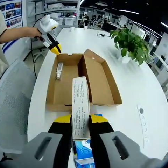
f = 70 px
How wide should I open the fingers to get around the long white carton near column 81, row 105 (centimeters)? 2.9
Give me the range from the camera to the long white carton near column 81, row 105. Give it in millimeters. 118
